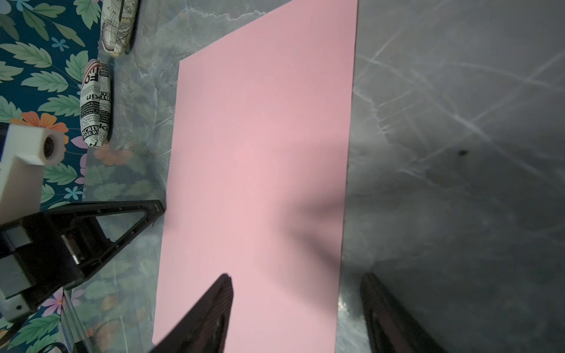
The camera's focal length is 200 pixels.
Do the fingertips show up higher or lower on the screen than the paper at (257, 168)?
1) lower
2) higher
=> 1
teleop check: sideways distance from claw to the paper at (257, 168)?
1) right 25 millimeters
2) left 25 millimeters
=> 2
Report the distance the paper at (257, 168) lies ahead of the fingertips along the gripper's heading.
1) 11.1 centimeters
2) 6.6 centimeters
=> 2
